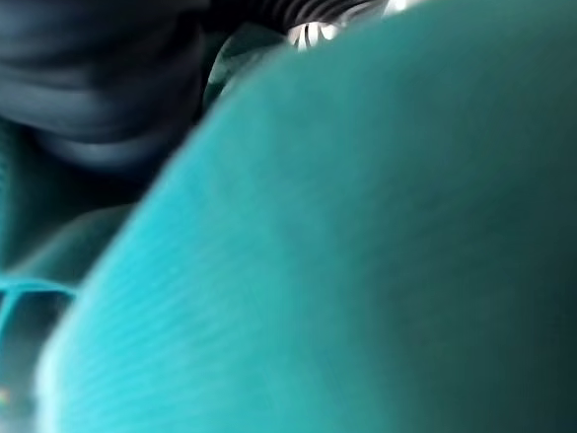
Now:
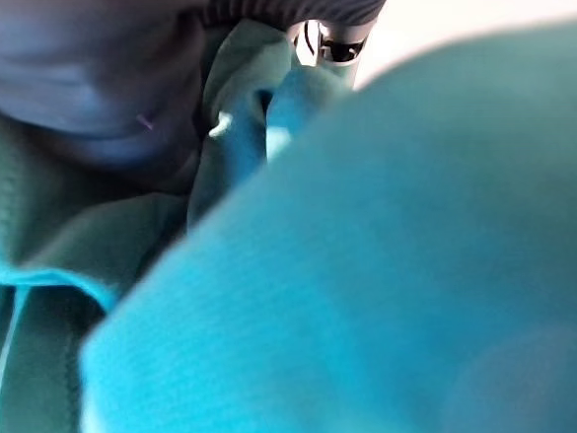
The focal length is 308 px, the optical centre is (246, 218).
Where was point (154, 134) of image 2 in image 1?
on the gripper
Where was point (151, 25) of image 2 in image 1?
on the gripper
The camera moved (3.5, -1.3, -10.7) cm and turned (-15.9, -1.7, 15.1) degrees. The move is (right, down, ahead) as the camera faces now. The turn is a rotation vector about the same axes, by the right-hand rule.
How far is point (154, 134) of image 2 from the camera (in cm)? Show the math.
Same point in image 1: it moves with the camera, so can't triangulate
Depth by eye: about 6.5 cm
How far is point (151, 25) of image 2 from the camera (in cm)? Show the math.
Same point in image 1: it moves with the camera, so can't triangulate
Depth by eye: about 5.4 cm
